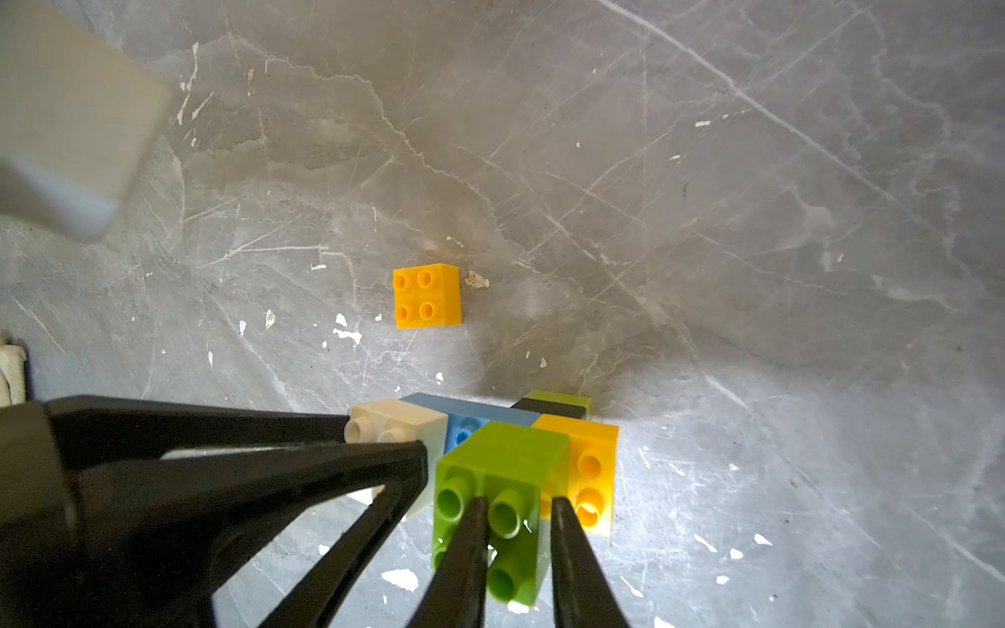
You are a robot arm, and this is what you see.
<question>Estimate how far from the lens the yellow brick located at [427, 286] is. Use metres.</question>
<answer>0.175 m</answer>
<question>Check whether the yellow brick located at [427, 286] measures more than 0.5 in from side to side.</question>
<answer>yep</answer>
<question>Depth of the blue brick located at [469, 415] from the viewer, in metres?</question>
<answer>0.136 m</answer>
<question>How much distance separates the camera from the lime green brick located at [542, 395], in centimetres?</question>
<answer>17.1 cm</answer>
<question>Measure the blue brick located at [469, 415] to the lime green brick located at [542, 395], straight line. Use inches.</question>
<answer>1.9 in</answer>
